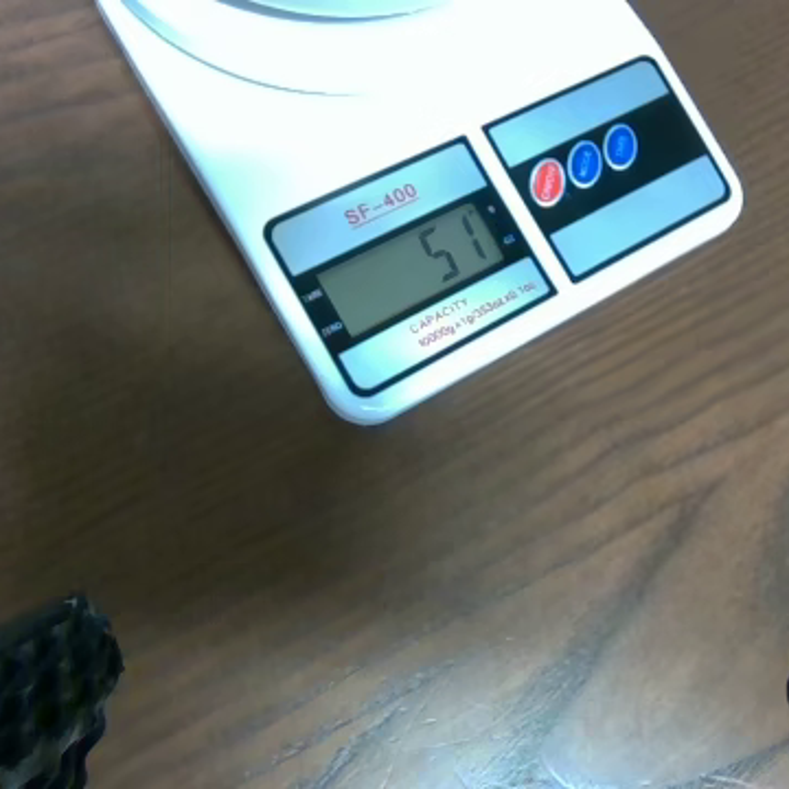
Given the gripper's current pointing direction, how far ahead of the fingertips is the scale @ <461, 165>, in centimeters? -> 14.8
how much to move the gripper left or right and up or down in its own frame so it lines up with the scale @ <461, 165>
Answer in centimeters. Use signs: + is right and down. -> (0.1, -4.1)
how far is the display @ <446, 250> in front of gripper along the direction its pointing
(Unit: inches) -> 5.2
